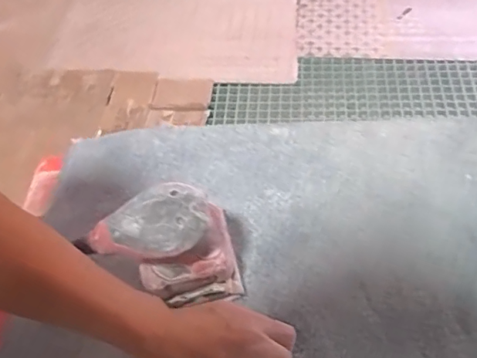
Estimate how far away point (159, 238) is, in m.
0.462
